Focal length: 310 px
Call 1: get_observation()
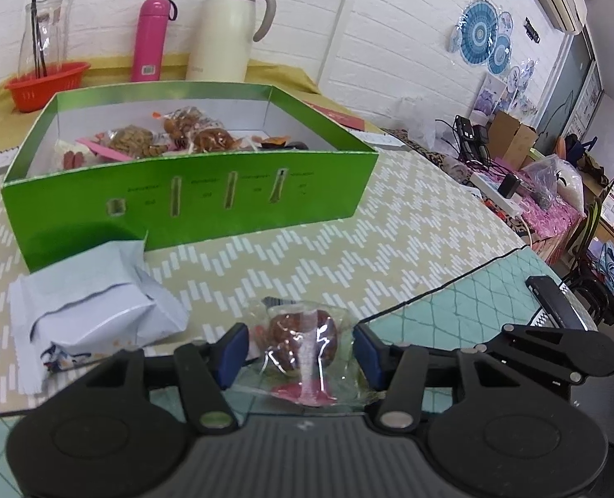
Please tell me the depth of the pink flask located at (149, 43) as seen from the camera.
44.1 cm
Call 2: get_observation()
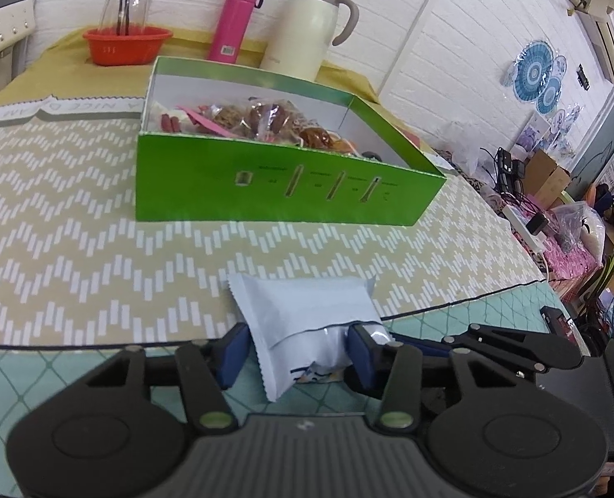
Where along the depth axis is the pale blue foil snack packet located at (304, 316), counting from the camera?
15.1 cm
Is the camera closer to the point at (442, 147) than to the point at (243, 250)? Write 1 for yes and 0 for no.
0
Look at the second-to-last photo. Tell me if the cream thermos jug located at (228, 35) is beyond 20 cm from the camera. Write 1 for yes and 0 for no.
1
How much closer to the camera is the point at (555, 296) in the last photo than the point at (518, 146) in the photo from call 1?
82.5 cm
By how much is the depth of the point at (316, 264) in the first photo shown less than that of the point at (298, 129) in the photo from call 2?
5.9 cm
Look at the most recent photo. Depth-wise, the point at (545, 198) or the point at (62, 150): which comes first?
the point at (62, 150)
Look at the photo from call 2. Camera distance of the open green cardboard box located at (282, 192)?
22.0 cm
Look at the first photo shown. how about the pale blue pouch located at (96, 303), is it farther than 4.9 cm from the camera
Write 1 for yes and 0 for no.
1
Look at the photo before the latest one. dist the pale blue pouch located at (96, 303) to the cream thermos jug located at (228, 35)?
57.3 cm
